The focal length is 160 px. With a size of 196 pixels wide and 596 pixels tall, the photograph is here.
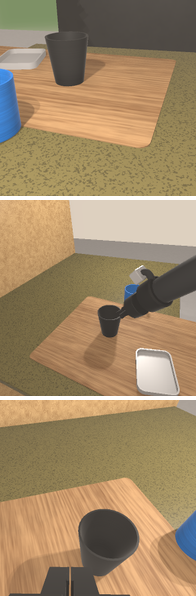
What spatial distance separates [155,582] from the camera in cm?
29.7

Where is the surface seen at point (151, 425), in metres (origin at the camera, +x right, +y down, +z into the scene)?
(0.224, -0.313, 0.802)

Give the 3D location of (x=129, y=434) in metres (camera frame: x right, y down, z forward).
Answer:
(0.118, -0.252, 0.715)

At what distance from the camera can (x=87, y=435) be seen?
0.67 metres

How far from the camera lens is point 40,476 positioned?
1.489 feet

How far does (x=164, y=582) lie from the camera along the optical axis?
301 mm

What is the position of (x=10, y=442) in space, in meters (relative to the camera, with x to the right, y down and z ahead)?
(-0.316, -0.198, 0.557)

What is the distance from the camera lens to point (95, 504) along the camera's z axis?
1.338 feet

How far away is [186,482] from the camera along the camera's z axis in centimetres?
53.1

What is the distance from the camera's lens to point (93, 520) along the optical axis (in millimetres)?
274

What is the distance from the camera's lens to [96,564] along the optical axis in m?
0.23

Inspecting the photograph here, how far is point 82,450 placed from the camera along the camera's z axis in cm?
58.1
